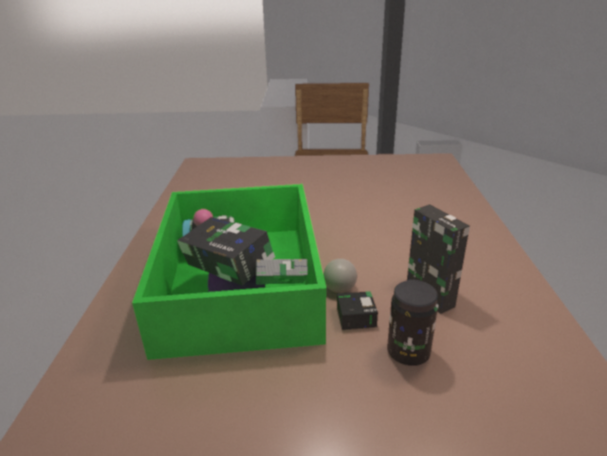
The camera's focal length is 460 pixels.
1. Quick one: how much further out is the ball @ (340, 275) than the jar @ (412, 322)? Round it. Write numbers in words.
Eighteen centimetres.
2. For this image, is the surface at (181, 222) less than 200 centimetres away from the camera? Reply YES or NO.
YES.
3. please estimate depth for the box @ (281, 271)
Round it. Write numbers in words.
Seventy-seven centimetres.
